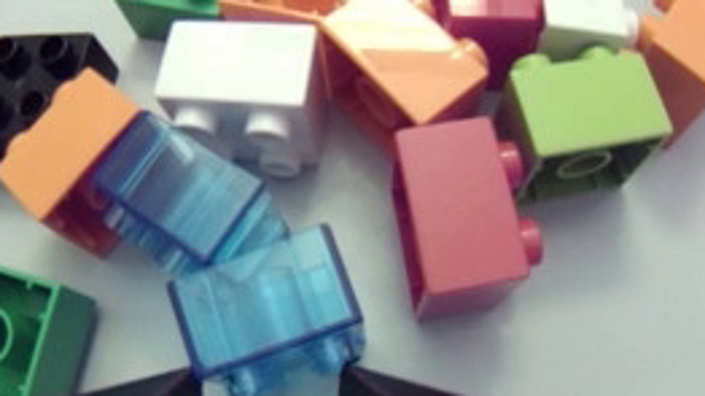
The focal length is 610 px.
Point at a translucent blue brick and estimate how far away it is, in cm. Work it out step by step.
Position in the image: (267, 308)
Endpoints: (186, 349), (351, 291)
Apparent size = sqrt((351 - 186)^2 + (349 - 291)^2) = 175 px
True size ≈ 3.0 cm
Depth = focal length * true size / apparent size = 610 * 3.0 / 175 = 10.5 cm
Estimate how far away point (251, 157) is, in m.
0.141
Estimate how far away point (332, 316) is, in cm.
10.2
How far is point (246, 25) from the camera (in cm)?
12.4
